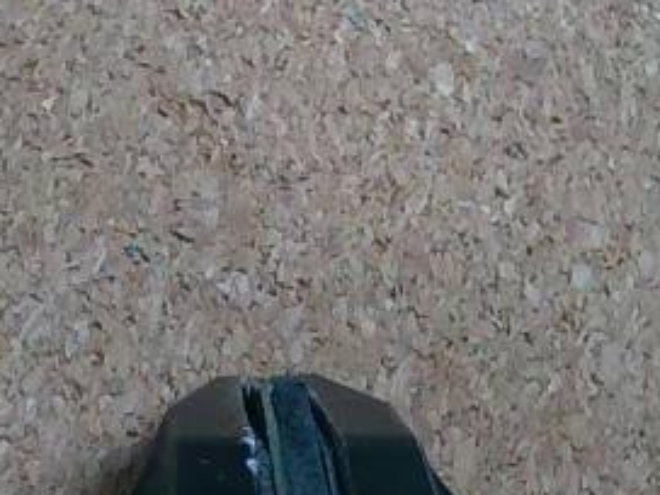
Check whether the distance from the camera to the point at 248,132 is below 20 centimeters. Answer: Yes
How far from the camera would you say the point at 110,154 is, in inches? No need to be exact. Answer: 4 inches
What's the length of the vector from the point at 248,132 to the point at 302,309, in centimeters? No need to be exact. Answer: 2 centimeters
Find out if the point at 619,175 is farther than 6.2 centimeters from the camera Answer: Yes
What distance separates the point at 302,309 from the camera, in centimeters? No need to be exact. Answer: 11 centimeters
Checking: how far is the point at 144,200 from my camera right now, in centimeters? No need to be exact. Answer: 11 centimeters
